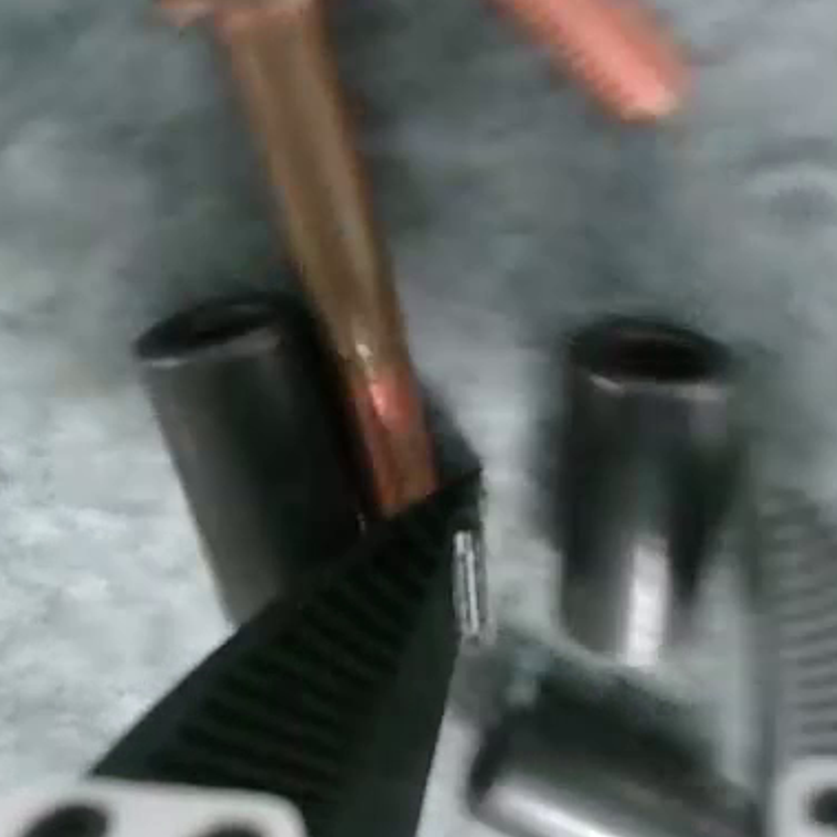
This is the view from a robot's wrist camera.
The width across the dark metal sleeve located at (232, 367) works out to two centimetres.
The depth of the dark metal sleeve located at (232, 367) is ten centimetres.
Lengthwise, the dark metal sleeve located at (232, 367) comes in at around three centimetres.
